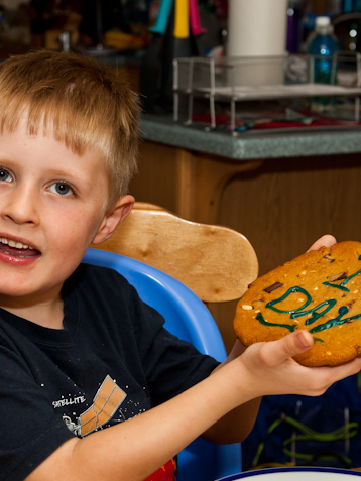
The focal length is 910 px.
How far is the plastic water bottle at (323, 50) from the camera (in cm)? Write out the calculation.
Edge pixels: (323, 15), (320, 83)
Actual span ≈ 17.1 cm
Span in the image = √((323 − 320)² + (83 − 15)²) = 68 px
Distance from the camera = focal length × actual span / span in the image = 910 × 17.1 / 68 = 228.8 cm
